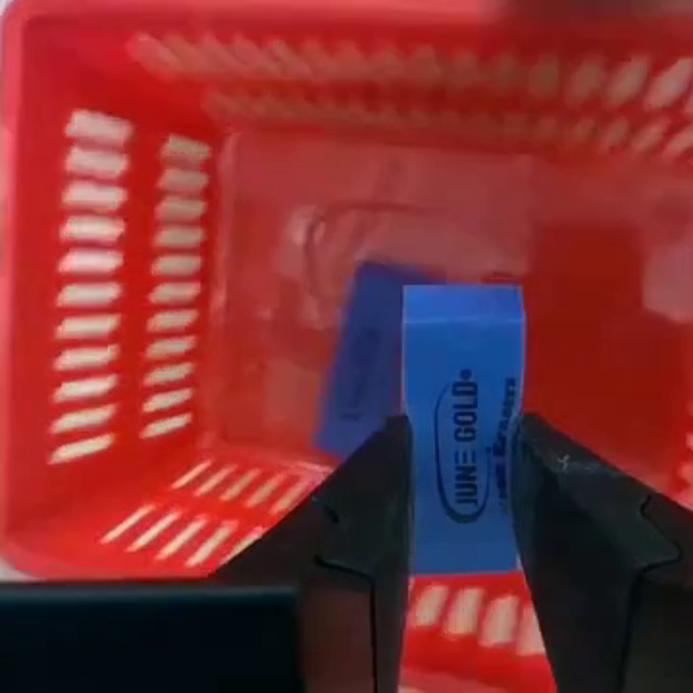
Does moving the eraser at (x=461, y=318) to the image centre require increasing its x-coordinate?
No.
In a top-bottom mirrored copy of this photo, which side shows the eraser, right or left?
Right.
